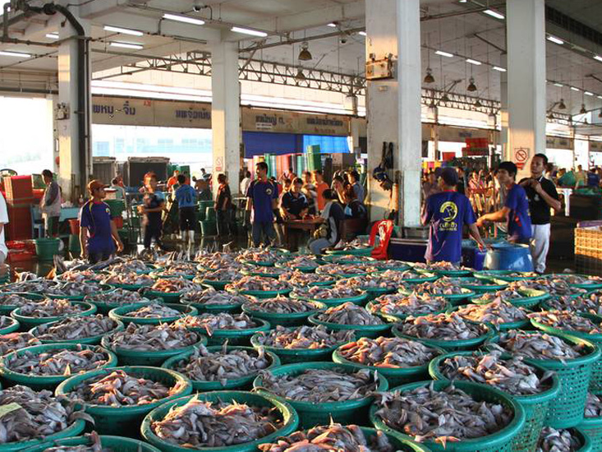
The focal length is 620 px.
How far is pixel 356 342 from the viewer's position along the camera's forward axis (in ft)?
11.6

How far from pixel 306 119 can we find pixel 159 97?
724 cm

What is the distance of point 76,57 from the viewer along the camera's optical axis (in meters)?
14.5

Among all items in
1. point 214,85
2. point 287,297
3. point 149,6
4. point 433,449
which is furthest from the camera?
point 214,85

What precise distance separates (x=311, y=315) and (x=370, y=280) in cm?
130

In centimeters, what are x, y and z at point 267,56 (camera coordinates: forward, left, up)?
(2470, 135, 678)

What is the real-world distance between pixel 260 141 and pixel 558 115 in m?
27.3

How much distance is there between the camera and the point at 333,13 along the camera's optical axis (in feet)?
53.1

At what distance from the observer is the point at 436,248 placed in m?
6.71

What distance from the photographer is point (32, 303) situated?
456 cm

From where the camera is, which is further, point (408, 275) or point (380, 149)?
point (380, 149)

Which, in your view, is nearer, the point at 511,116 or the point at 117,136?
the point at 511,116

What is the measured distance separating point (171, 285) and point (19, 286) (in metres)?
1.37

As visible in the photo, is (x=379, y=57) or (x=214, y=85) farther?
(x=214, y=85)

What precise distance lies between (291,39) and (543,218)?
12974 mm

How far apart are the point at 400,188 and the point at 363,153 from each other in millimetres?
24009

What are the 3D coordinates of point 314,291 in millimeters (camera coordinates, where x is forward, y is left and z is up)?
(4998, -110, -526)

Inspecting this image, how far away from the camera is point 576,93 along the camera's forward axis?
126 feet

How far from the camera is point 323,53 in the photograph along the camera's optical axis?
25116 millimetres

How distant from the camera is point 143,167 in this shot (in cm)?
2392

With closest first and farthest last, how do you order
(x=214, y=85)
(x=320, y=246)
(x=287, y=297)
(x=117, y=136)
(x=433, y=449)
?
(x=433, y=449) → (x=287, y=297) → (x=320, y=246) → (x=214, y=85) → (x=117, y=136)

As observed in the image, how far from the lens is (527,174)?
13.7 meters

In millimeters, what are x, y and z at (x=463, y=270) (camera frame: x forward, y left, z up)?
(6007, -1551, -428)
